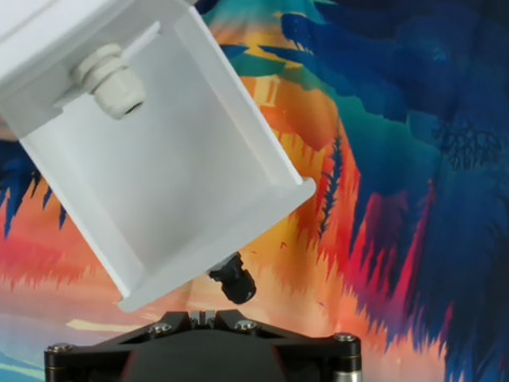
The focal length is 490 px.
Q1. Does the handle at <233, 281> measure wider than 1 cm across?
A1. Yep

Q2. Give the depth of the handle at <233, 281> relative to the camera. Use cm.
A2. 37 cm

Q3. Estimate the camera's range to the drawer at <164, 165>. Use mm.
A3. 432 mm

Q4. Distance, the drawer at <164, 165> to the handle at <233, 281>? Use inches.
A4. 5 in

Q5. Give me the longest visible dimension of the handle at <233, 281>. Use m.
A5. 0.04 m

